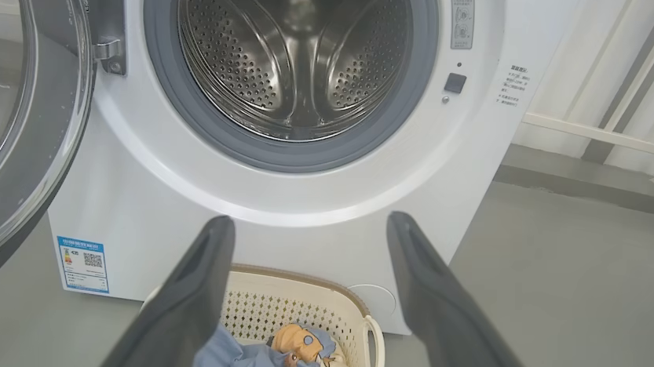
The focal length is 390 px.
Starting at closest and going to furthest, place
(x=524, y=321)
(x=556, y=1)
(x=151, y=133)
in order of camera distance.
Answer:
(x=556, y=1), (x=151, y=133), (x=524, y=321)

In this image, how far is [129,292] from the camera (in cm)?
58.9

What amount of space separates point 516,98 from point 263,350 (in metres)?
0.451

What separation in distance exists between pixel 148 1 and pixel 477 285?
80.0 centimetres

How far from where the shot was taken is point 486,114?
0.458m

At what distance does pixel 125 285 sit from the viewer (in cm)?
58.0

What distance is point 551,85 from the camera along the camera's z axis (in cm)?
129.3

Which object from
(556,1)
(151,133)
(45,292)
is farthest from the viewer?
(45,292)

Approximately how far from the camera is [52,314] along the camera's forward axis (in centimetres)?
56.6

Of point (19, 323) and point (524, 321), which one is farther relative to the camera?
point (524, 321)

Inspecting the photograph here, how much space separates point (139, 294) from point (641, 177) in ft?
5.704

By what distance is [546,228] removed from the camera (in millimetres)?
1135

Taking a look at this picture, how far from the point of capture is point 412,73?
446 mm

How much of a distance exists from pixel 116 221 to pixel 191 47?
258mm

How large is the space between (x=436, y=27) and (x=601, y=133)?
1297 mm

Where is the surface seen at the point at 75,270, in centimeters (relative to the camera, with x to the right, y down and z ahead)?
(-36.3, 12.6, 56.2)

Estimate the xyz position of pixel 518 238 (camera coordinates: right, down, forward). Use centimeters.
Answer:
(51.5, 14.6, 105.3)

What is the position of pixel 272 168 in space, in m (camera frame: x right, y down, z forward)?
(-0.070, -0.020, 0.510)

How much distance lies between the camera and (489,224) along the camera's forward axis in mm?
1077

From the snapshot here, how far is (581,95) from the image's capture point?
127.0cm

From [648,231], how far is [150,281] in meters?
1.467

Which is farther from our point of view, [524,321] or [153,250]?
[524,321]
